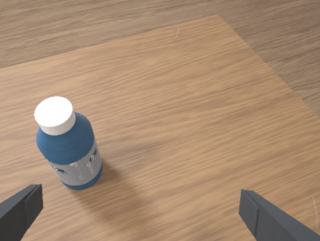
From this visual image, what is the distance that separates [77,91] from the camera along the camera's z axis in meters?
0.356

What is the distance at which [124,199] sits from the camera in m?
0.272

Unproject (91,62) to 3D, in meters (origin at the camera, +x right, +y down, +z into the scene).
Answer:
(-0.110, -0.093, 0.392)

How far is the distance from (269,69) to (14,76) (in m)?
0.392

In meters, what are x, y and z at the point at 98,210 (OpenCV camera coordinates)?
(-0.067, 0.097, 0.263)

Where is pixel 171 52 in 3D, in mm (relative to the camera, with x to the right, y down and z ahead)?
(17, -111, 415)

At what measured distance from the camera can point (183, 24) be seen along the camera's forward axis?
0.461 meters

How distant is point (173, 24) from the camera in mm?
2005

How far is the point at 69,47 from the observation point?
179.2cm

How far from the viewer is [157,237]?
25.3 centimetres

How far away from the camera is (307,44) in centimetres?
193.2

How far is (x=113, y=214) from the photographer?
0.263 metres

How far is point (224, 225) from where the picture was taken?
266 mm
